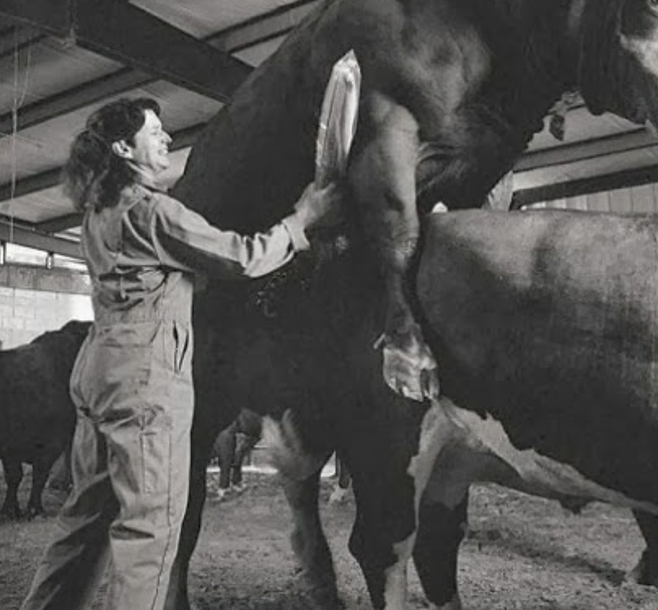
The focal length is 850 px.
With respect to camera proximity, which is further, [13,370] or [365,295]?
[13,370]

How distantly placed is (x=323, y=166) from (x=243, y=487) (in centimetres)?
679

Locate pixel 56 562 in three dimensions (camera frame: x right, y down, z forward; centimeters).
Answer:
(-81, 77, 260)

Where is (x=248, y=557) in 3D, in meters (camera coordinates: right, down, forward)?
(-0.49, 1.53, 5.27)

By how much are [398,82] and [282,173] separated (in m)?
0.65

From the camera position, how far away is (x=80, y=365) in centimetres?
256

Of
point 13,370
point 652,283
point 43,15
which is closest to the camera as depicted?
point 652,283

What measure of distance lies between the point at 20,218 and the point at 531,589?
1025cm

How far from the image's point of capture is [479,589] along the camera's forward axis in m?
4.17

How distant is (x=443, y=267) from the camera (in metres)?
2.45

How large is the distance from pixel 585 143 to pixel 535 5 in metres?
6.82

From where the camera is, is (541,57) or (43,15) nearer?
(541,57)

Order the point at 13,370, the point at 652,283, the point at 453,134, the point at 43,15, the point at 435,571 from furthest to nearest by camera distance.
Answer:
1. the point at 13,370
2. the point at 43,15
3. the point at 435,571
4. the point at 453,134
5. the point at 652,283

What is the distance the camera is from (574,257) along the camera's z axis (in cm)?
228

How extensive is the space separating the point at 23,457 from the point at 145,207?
6080mm

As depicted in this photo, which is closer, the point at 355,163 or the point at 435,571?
the point at 355,163

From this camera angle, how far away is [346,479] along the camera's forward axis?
735 cm

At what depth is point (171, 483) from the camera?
7.80 ft

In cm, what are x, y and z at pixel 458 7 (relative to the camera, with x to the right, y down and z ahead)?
(39, -90, 252)

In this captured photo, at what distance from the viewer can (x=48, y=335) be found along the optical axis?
8.14 m

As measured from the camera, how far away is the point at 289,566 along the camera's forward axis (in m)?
4.95

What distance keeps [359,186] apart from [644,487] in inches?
44.4

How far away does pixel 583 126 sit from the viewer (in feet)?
27.2
